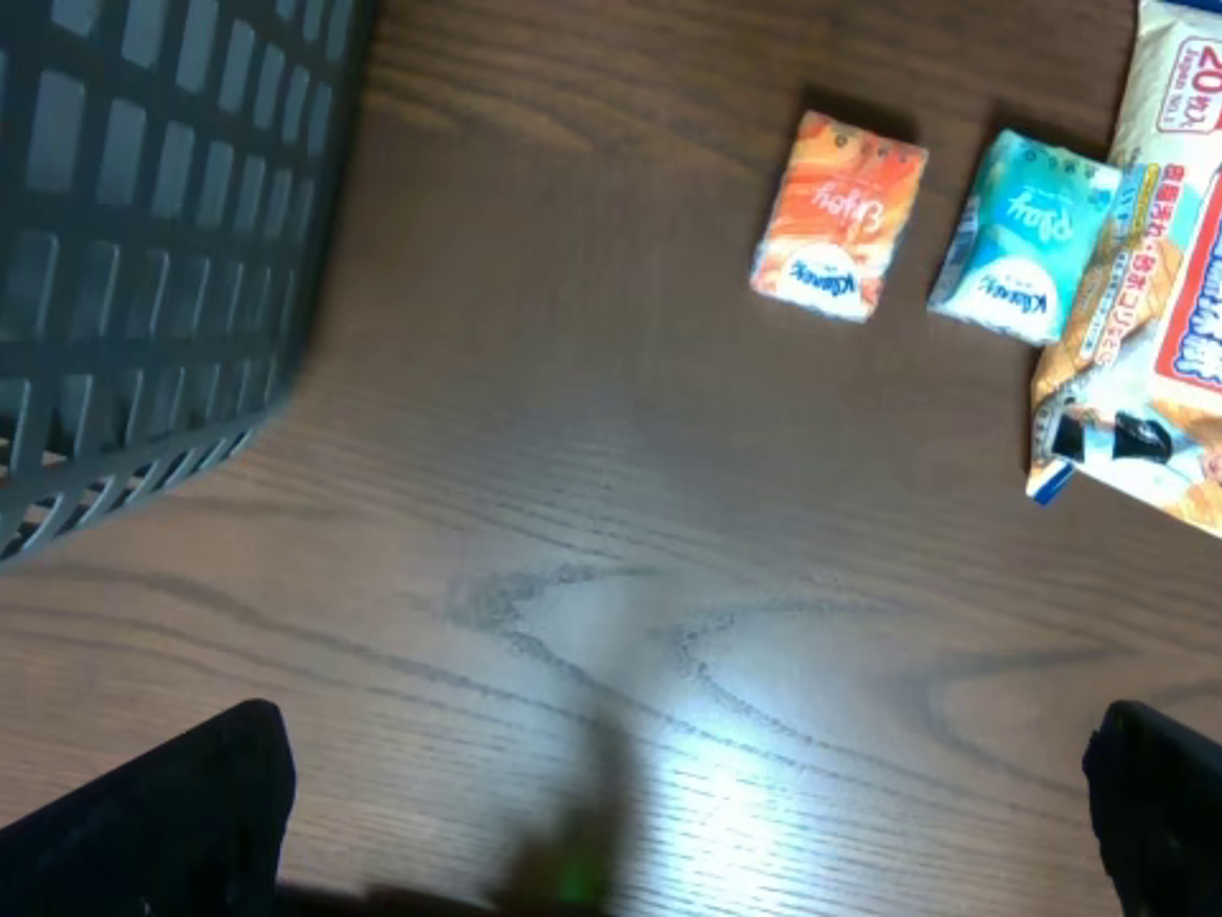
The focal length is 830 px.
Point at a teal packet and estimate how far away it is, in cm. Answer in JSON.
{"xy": [1045, 192], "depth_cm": 32.5}
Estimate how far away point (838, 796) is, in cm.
39.7
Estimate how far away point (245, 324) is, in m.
0.304
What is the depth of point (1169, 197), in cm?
31.9
